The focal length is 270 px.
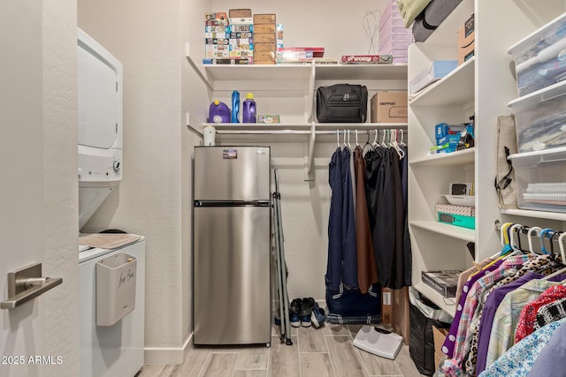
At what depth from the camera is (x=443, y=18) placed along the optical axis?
1629 mm

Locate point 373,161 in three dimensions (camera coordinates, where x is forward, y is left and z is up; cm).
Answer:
(203, -68, 20)

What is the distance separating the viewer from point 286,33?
8.50 ft

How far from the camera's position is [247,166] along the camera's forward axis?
1.94 m

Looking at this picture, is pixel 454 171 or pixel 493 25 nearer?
pixel 493 25

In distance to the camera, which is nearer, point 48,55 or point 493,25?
point 48,55

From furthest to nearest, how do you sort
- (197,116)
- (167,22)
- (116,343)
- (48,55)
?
(197,116)
(167,22)
(116,343)
(48,55)

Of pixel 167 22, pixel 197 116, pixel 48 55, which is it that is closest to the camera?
pixel 48 55

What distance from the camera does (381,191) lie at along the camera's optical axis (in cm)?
197

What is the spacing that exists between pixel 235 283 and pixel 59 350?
1139 millimetres

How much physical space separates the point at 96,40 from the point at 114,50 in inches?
5.6

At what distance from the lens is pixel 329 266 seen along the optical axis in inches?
80.3

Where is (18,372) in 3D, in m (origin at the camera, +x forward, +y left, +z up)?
(0.65, 0.63, -0.44)

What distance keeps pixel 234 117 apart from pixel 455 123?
1671 mm

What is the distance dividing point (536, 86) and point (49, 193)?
5.85 feet

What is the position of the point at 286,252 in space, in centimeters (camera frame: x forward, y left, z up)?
(258, -4, -62)

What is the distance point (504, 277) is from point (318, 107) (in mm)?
1676

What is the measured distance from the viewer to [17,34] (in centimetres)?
62

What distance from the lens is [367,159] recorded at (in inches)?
81.7

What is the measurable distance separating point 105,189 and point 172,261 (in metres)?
0.61

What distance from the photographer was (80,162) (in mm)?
1324

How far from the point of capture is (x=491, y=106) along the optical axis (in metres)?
1.23

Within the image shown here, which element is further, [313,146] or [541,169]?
[313,146]
